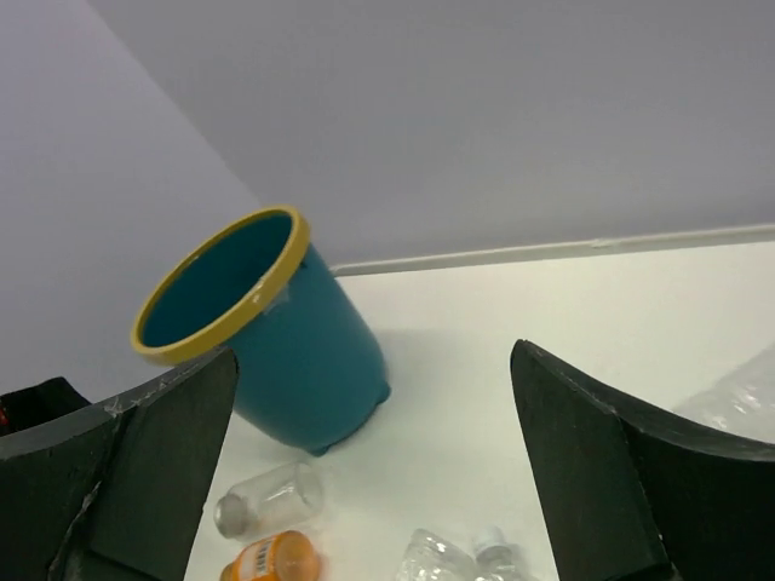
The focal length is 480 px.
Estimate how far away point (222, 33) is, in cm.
68.4
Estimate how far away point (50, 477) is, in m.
0.068
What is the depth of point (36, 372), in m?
0.685
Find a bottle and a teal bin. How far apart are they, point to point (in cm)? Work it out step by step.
Bottle: at (281, 557), depth ≈ 50.3 cm
Teal bin: at (254, 291), depth ≈ 48.1 cm
Difference across the image ≈ 28.3 cm
Depth difference = 50.3 − 48.1 = 2.2 cm
Straight-line distance = √(difference across the image² + depth difference²) = √(28.3² + 2.2²) = 28.4 cm
